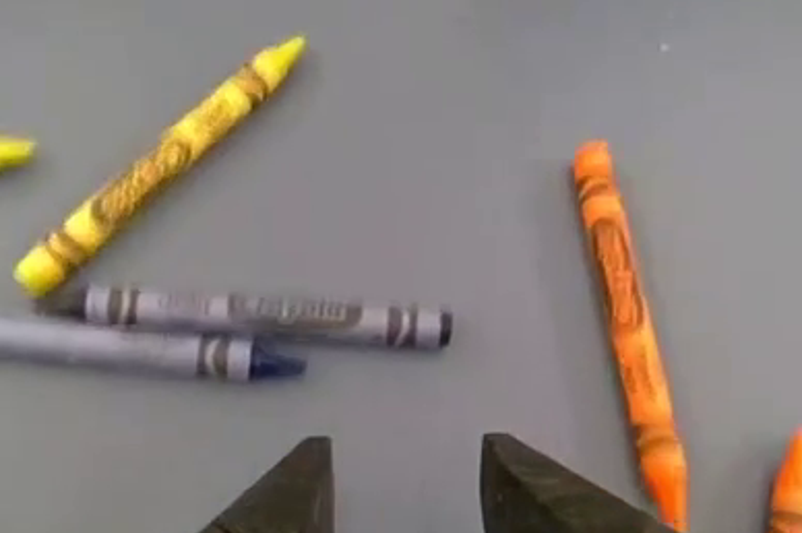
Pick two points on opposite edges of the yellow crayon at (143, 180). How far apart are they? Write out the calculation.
Physical size ≈ 9.2 cm
Edges: (22, 286), (305, 41)
Size in pixels = sqrt((305 - 22)^2 + (286 - 41)^2) = 374 px
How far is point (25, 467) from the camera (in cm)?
13.9
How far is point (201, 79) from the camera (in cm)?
17.2
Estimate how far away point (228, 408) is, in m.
0.145
